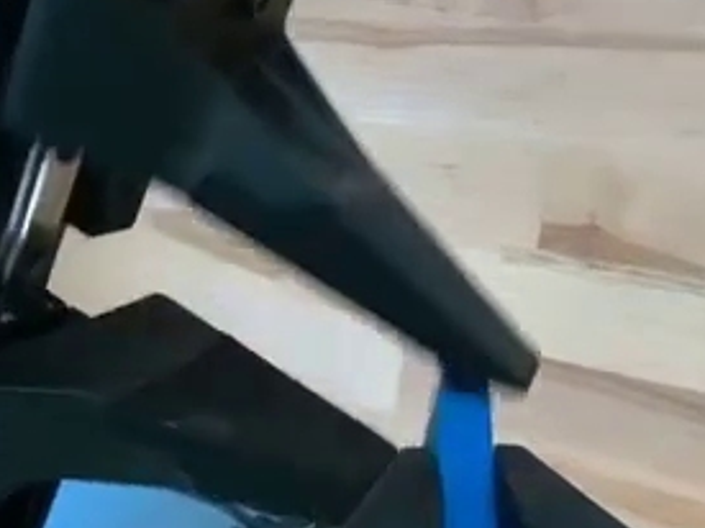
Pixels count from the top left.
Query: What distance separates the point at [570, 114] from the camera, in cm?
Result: It's about 33.8 cm away.
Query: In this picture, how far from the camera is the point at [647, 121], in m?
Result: Depth: 0.323 m.
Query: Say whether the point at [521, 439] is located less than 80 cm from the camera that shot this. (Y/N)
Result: Y
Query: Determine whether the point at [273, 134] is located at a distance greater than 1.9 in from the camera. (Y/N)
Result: Y
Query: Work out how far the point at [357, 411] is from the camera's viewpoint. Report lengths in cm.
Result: It's roughly 40.1 cm from the lens.
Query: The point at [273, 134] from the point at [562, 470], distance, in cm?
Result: Roughly 27.3 cm.
